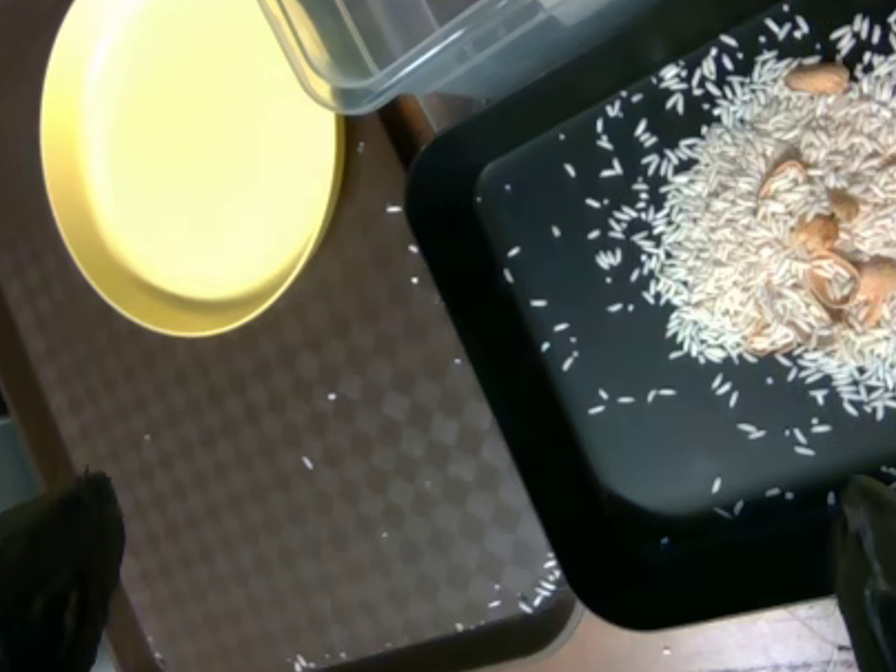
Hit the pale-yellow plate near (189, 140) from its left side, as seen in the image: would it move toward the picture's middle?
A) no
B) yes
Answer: B) yes
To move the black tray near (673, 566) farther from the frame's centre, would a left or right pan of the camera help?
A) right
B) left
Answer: B) left
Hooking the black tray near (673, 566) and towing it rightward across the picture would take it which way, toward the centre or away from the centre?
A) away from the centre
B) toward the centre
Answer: A) away from the centre
